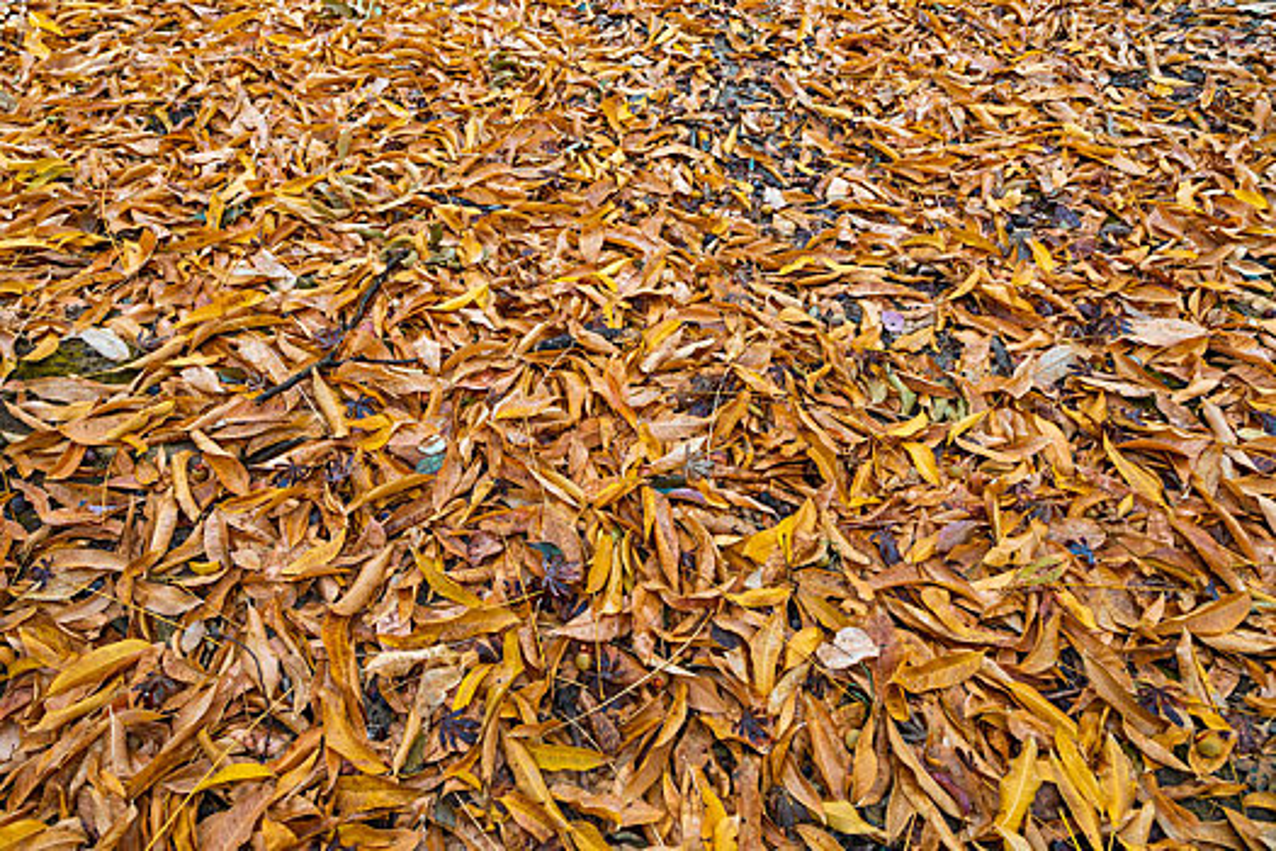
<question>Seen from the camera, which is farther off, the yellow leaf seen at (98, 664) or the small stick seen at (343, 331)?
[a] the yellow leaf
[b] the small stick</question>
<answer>[b]</answer>
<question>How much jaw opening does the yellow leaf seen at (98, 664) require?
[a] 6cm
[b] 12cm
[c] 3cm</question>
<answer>[c]</answer>
